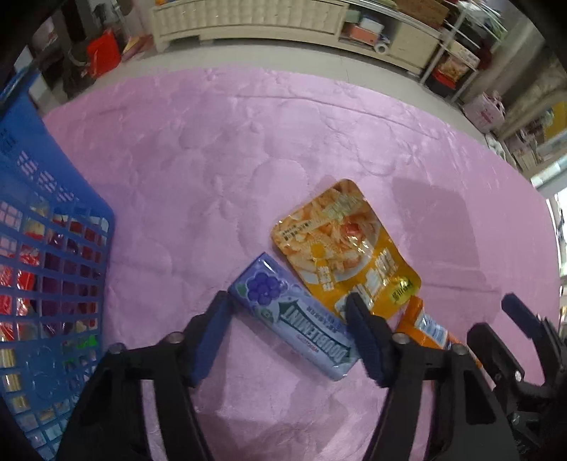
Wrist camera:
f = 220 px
<question>How far off is the pink quilted bed cover at column 248, row 160 from whoever took this picture? (in inches) Number only.</question>
<answer>5.9</answer>
<question>How far off is point column 333, row 268 from whoever took this picture? (in inches) Number only.</question>
<answer>5.1</answer>
<question>How far off is the noodle dish at column 340, row 248 from whoever took this picture? (in inches) Number only.</question>
<answer>5.2</answer>
<question>How far off is point column 257, row 355 from whoever took this picture? (in inches) Number only.</question>
<answer>4.5</answer>
<question>How far off is point column 274, row 122 from whoever took this picture? (in inches) Number only.</question>
<answer>6.3</answer>
<question>How far off is point column 134, row 303 from whoever took this picture? (in inches) Number only.</question>
<answer>4.4</answer>
<question>Estimate the true distance between point column 219, row 253 and the noodle dish at column 340, row 248. (in inches) Number only.</question>
<answer>3.0</answer>
